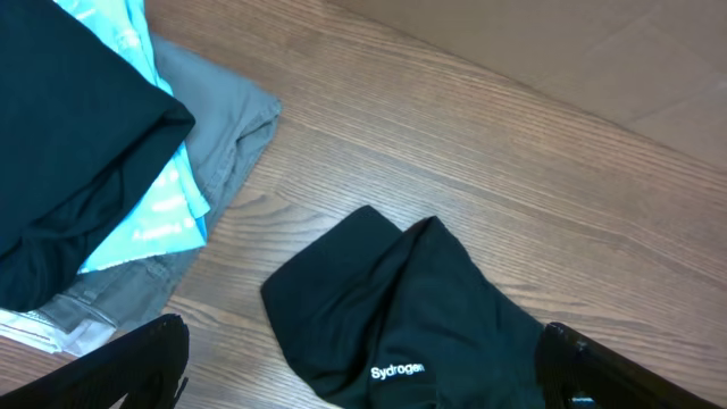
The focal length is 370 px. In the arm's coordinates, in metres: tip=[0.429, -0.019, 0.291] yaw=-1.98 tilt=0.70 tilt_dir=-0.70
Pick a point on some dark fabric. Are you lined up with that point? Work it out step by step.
Dark fabric: at (382, 301)
Going straight down, the gripper lands at: (295, 296)
Error right in the picture ≈ 0.090 m
Error up in the picture ≈ -0.004 m
Picture right, in the arm's axes = (cos(yaw), sin(yaw)) = (cos(-1.98), sin(-1.98)) = (-0.398, -0.917)
Picture up, in the arm's axes = (-sin(yaw), cos(yaw)) = (0.917, -0.398)
Move = error right × picture right + error up × picture up = 0.090 × (-0.398, -0.917) + (-0.004) × (0.917, -0.398) = (-0.039, -0.081) m
Goal = tip + move = (0.429, -0.019) + (-0.039, -0.081) = (0.390, -0.100) m
Length of the move = √((-0.039)² + (-0.081)²) = 0.090 m
Lined up (within 0.02 m)? 0.090 ≥ 0.02, so no
